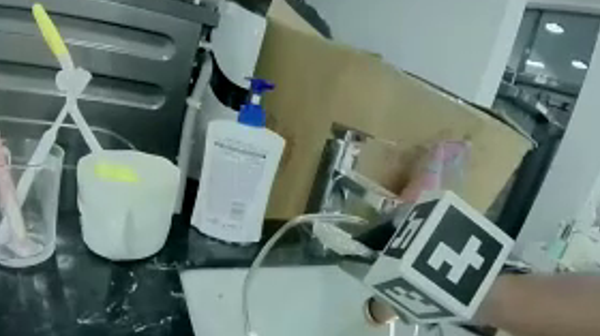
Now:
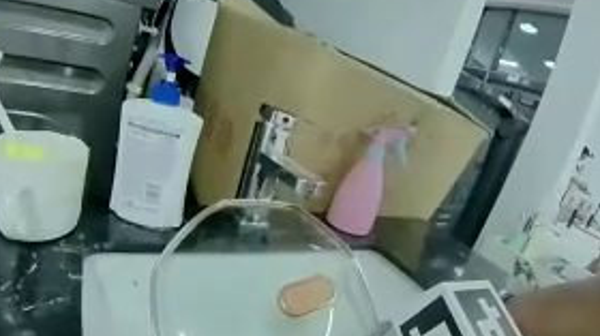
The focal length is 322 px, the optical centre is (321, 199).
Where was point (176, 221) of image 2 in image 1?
[256, 236]
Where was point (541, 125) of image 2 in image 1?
[576, 130]
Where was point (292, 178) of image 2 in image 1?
[364, 193]
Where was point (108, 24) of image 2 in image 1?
[168, 40]
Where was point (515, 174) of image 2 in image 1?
[551, 179]
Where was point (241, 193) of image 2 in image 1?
[312, 208]
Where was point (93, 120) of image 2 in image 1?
[154, 135]
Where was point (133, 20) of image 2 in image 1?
[194, 36]
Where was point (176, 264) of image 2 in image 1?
[261, 277]
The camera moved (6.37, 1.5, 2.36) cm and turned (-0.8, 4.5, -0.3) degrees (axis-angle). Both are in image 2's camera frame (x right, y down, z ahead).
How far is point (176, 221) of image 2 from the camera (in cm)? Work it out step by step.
Same point in image 1: (256, 236)
Lens distortion: too large to triangulate
Estimated depth ≈ 38.0 cm
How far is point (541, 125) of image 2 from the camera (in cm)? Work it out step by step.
Same point in image 1: (576, 130)
Lens distortion: too large to triangulate
Estimated depth ≈ 141.7 cm
